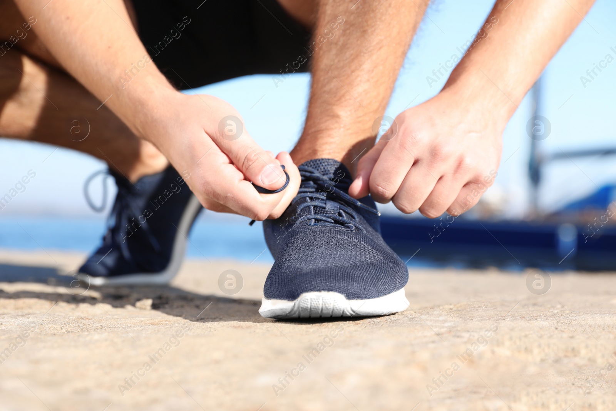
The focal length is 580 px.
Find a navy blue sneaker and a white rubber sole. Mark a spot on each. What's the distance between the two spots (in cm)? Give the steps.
Navy blue sneaker: at (330, 253), depth ≈ 45.5 cm
White rubber sole: at (332, 306), depth ≈ 41.6 cm
Offset across the image ≈ 3.4 cm
Depth offset = 45.5 - 41.6 = 3.9 cm
Total distance = √(offset across the image² + depth offset²) = √(3.4² + 3.9²) = 5.2 cm
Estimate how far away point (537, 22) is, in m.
0.497
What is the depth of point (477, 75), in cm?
50.2
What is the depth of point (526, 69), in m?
0.504
